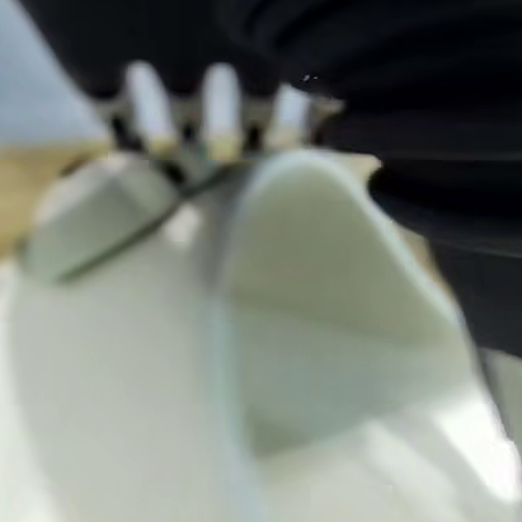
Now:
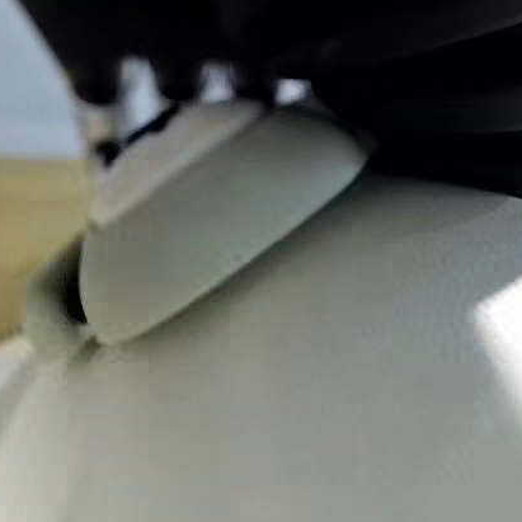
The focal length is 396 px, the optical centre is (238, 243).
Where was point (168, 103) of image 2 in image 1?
on the gripper
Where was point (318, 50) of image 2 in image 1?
on the gripper
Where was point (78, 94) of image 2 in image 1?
on the gripper
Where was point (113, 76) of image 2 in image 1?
on the gripper
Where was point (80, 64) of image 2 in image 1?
on the gripper
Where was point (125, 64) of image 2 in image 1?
on the gripper
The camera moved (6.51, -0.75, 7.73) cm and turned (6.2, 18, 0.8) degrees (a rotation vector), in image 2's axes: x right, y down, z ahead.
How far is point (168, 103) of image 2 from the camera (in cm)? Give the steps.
Same point in image 1: it moves with the camera, so can't triangulate
Estimated depth ≈ 11.1 cm
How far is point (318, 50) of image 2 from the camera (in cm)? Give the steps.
Same point in image 1: it moves with the camera, so can't triangulate
Estimated depth ≈ 7.1 cm
